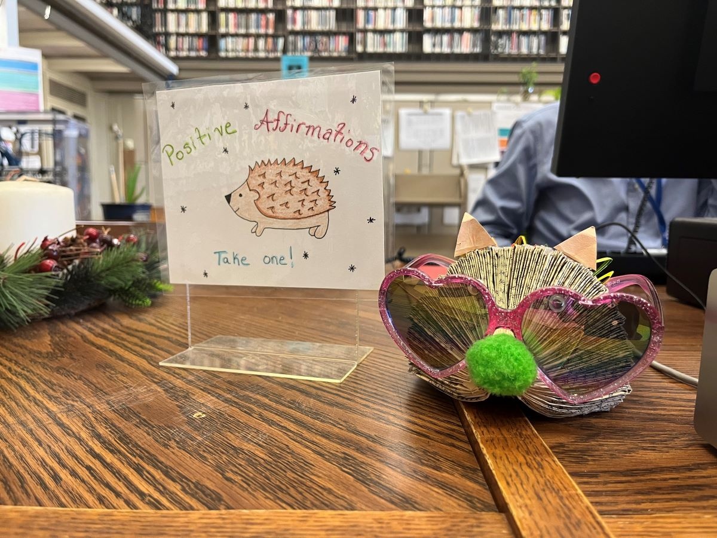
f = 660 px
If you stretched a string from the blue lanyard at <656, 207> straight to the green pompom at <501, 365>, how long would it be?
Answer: 69.7 cm.
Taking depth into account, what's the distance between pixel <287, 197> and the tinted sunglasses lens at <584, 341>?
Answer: 20.2 cm.
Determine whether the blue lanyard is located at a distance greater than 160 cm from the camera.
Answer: No.
